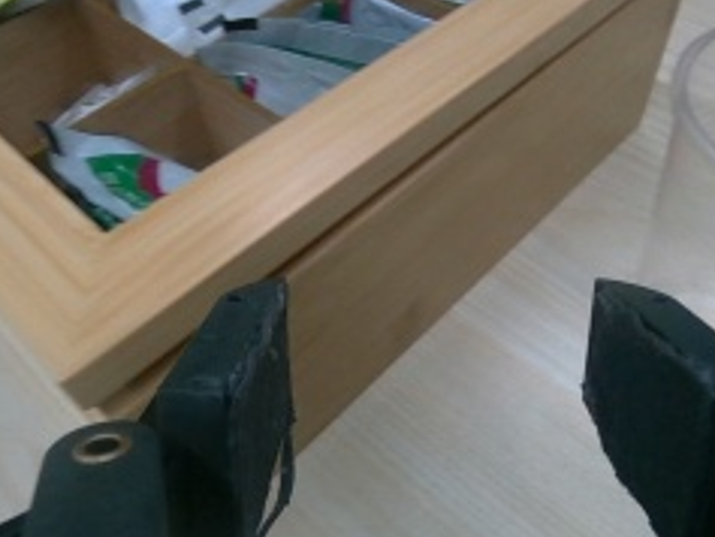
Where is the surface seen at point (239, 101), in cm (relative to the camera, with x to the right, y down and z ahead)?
(-3.2, -4.5, 18.0)

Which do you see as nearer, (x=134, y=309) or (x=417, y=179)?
(x=134, y=309)

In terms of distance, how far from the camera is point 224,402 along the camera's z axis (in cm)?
6.9

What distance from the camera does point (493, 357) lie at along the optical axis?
210 millimetres

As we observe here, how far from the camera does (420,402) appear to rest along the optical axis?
203mm

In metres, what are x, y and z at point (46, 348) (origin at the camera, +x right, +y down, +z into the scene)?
(-0.054, 0.014, 0.115)

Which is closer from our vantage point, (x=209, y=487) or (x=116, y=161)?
(x=209, y=487)

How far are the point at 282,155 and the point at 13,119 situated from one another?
142 mm

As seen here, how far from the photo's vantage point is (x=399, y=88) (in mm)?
155

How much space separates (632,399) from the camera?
8.1cm

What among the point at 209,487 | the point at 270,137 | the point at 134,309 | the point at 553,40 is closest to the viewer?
the point at 209,487

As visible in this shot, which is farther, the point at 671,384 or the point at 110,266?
the point at 110,266

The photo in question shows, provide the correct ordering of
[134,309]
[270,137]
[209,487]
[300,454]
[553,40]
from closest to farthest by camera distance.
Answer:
[209,487] < [134,309] < [270,137] < [553,40] < [300,454]

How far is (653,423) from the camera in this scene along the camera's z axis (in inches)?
3.02

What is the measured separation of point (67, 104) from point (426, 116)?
15.7 centimetres

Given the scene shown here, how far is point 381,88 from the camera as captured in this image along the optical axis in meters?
0.155

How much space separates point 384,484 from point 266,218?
95mm

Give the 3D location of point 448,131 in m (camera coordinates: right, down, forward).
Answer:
(0.022, -0.033, 0.157)

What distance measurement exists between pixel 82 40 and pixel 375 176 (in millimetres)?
149

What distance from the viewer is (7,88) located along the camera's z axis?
228 mm

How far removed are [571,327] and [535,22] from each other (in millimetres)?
98

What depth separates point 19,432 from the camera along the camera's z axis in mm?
207

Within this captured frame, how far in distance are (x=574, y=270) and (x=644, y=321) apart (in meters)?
0.154
